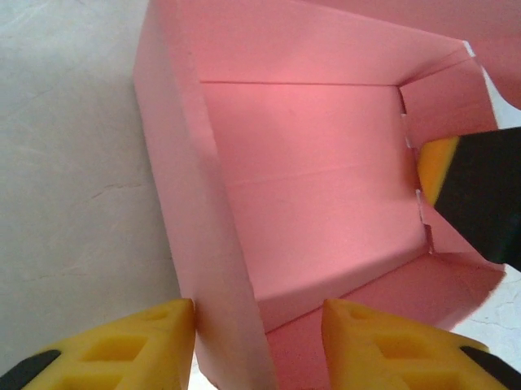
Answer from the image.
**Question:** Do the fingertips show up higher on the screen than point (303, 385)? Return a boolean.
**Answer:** True

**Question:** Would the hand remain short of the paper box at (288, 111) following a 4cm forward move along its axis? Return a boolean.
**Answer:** True

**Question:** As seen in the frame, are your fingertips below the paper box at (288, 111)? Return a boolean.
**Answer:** True

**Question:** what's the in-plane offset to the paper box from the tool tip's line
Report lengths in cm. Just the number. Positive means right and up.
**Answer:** (+1.4, +4.4)

